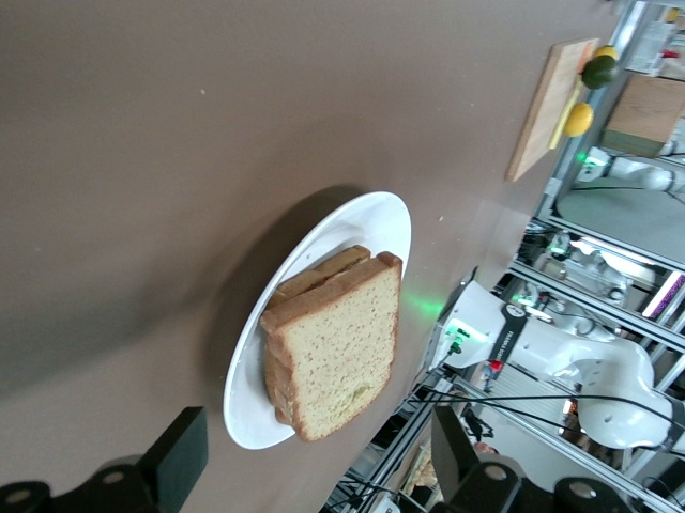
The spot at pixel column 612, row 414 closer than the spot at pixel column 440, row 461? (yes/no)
no
